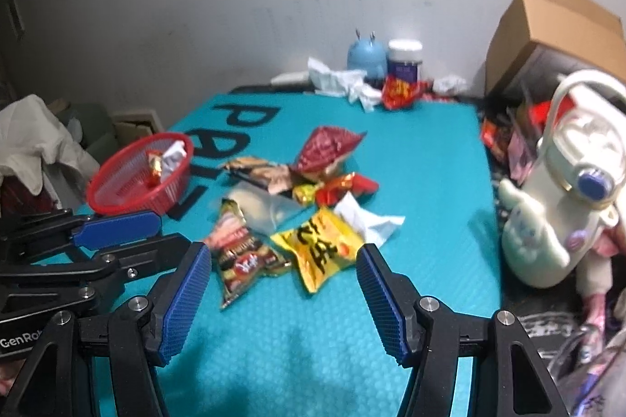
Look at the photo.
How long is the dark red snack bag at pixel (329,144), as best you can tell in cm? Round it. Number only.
7

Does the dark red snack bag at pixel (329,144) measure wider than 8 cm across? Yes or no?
no

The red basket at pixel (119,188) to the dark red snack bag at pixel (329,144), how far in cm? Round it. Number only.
35

